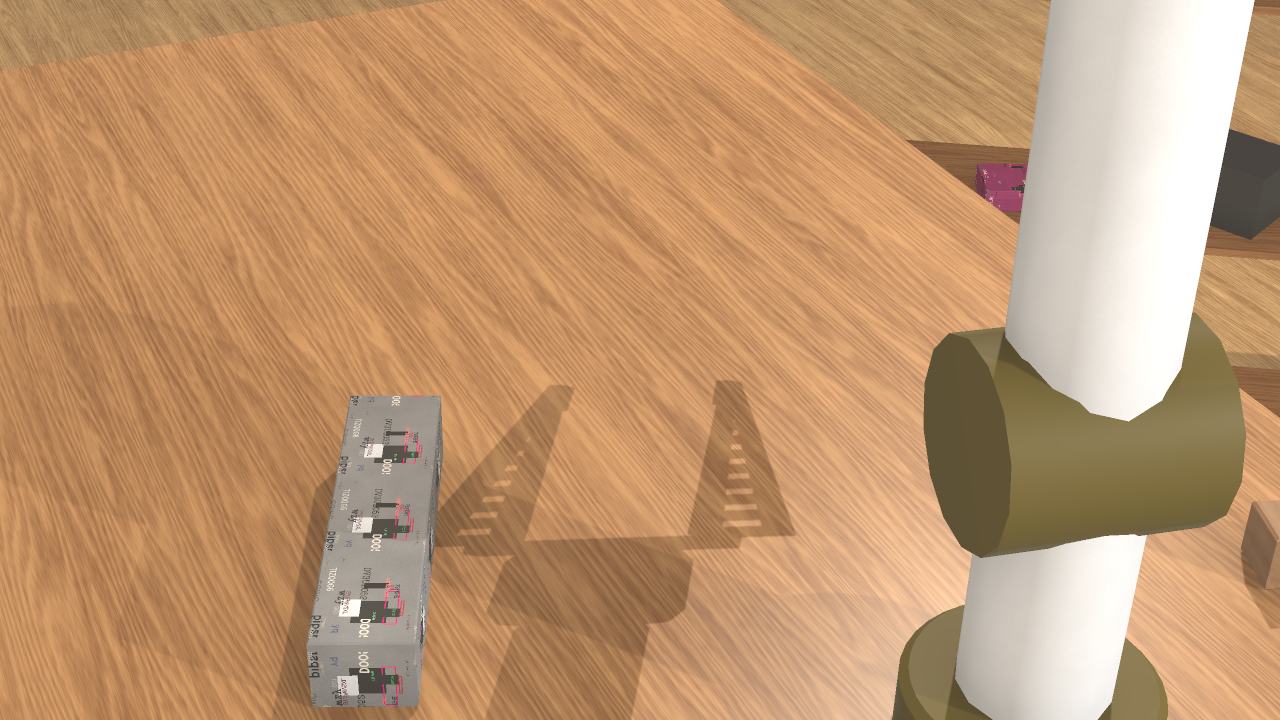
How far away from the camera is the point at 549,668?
843mm

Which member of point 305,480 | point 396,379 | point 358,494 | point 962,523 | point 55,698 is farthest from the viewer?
point 396,379

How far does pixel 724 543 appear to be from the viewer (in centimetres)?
92.2

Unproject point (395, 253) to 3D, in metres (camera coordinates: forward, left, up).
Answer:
(1.156, 0.150, 0.065)

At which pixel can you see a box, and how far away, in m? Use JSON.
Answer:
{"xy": [378, 555], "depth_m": 0.849}

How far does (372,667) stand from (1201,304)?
2.21 m

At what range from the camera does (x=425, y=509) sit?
34.60 inches

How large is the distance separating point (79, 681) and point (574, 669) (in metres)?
0.22

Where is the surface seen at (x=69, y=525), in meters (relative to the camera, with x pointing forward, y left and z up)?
(0.923, 0.279, -0.081)

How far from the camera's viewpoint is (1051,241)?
0.66 meters

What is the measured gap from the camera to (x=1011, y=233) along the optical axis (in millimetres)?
1195

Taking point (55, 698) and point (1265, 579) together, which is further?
point (1265, 579)

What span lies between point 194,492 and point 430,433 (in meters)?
0.12

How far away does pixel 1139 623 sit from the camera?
878mm

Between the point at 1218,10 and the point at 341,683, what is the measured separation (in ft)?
1.49

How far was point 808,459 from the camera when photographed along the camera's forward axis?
0.98m

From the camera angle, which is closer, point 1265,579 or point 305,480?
point 1265,579

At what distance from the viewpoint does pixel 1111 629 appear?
0.74m
